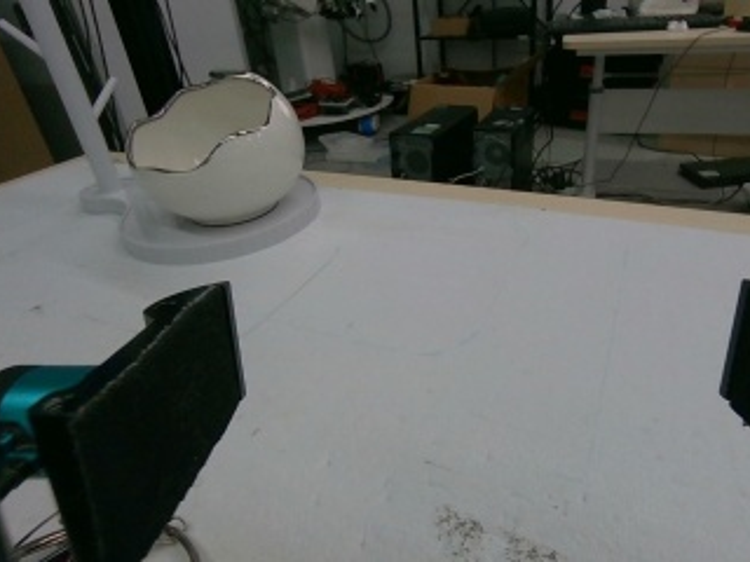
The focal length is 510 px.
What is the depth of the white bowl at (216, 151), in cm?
37.5
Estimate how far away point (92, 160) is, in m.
0.484
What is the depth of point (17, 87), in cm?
145.6
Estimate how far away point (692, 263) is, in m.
0.336
